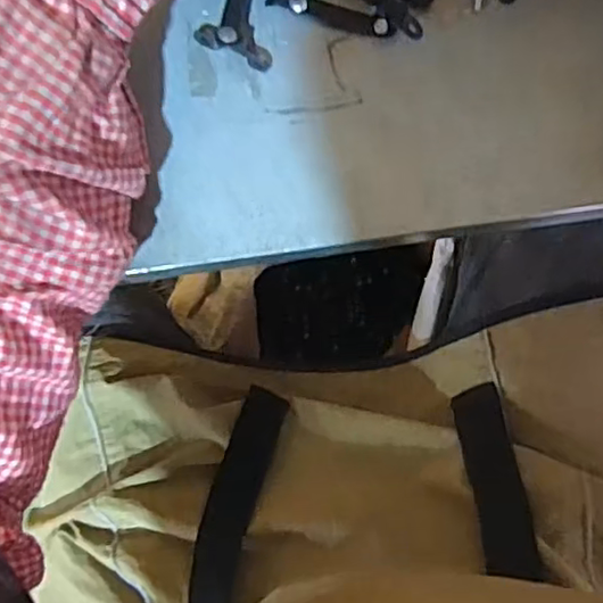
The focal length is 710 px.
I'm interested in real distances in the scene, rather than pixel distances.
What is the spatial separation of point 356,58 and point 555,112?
0.288 ft

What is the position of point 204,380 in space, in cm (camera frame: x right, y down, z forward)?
(-7.1, 5.9, 52.5)

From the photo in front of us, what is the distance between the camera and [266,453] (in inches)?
19.43

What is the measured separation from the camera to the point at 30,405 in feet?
0.89

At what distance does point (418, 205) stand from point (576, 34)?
0.10 meters

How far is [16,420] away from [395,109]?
0.636 ft

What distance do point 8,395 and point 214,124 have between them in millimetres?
138

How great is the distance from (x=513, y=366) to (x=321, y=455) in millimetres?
142

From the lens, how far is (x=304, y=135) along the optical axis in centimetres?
30.5

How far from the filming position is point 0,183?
0.746 feet

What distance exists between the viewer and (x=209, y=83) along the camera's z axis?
308 mm

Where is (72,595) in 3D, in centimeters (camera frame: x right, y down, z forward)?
(-15.4, 19.8, 48.1)

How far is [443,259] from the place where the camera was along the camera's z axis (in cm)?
58.0

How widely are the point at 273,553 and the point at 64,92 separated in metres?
0.29

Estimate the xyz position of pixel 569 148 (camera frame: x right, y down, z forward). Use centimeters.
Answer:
(11.4, -6.5, 29.8)

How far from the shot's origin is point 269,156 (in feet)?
1.00

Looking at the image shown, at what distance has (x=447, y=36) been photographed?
11.74 inches

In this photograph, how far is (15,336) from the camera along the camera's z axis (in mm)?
256
